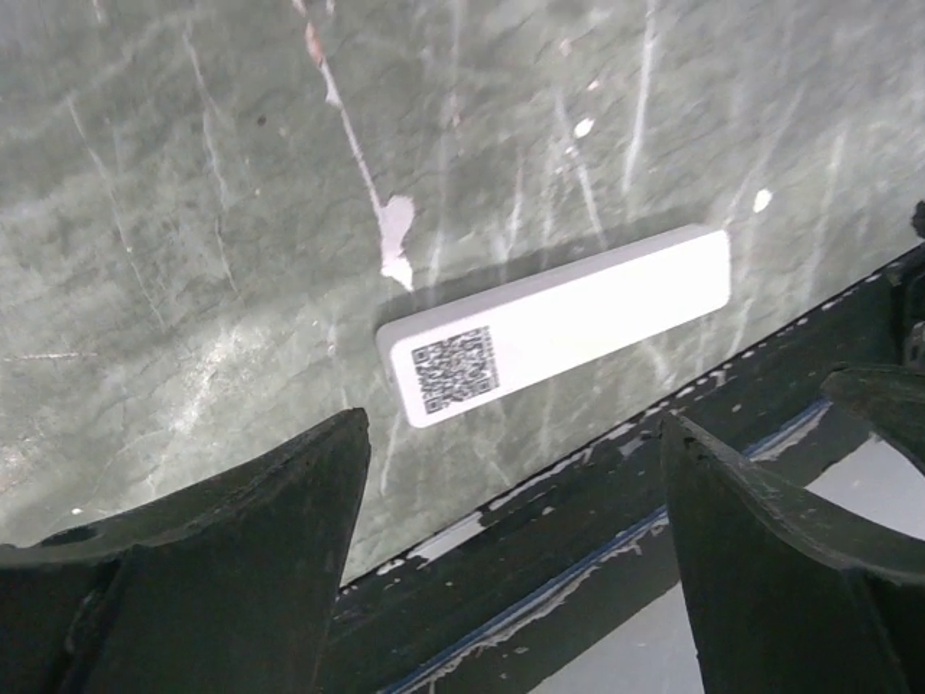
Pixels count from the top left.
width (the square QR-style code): 3cm
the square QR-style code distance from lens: 22cm
